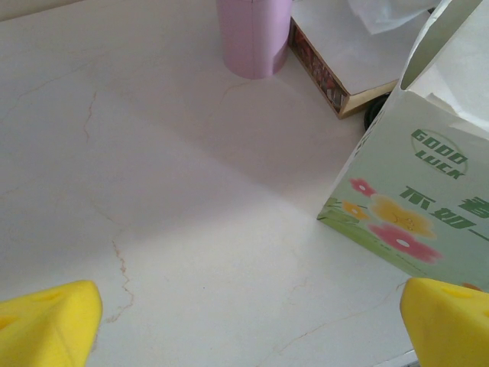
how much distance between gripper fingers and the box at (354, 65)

42.9 cm

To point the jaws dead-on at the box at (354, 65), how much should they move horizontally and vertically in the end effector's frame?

15.5 cm to the right / 3.8 cm up

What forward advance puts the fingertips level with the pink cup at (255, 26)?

36.3 cm

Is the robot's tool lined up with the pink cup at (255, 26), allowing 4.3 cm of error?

no

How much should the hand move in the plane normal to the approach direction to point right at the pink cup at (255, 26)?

0.9 cm to the right / 8.7 cm up

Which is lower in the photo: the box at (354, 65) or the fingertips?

the fingertips

